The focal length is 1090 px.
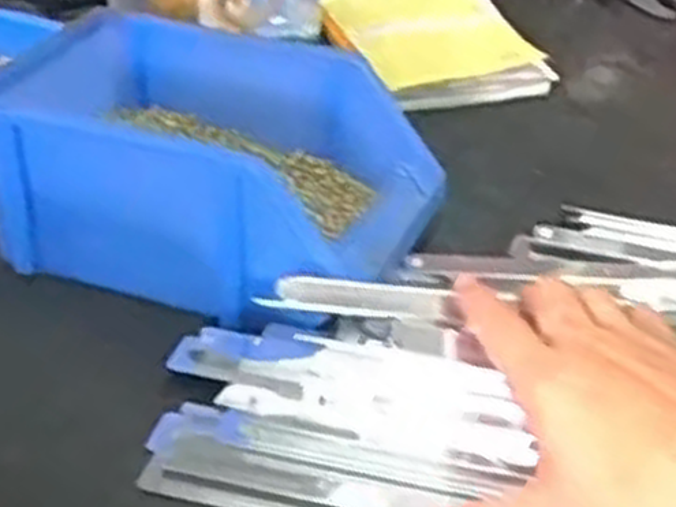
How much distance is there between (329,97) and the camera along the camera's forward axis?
0.669 m

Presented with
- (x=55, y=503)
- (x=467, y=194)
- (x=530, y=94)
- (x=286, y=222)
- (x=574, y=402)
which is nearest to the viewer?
(x=574, y=402)

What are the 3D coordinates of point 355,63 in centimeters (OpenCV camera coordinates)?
(1.1, -11.5, 65.6)

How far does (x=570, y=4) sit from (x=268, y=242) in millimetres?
562

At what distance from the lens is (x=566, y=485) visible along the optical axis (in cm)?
43.1

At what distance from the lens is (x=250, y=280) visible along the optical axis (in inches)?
23.63

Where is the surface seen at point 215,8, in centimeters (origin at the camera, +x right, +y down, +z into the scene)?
(-8.7, -17.3, 77.4)

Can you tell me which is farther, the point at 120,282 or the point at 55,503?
the point at 120,282

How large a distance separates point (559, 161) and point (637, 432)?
0.393m

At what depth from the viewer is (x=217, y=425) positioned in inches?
20.96

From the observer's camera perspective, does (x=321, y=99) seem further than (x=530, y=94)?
No

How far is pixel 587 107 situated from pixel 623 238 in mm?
225

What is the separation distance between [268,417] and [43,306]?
0.571ft

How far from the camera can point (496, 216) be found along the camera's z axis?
749 mm

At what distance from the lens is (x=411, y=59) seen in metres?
0.859

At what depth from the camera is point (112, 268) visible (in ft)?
2.085

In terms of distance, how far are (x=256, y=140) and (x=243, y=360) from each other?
18.7 centimetres

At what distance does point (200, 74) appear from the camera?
27.29 inches

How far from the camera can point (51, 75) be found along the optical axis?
68.0 cm

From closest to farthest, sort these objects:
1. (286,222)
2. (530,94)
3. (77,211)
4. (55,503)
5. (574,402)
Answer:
1. (574,402)
2. (55,503)
3. (286,222)
4. (77,211)
5. (530,94)

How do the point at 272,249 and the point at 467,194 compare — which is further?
the point at 467,194

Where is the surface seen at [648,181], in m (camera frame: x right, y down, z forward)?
(0.220, -0.051, 0.764)
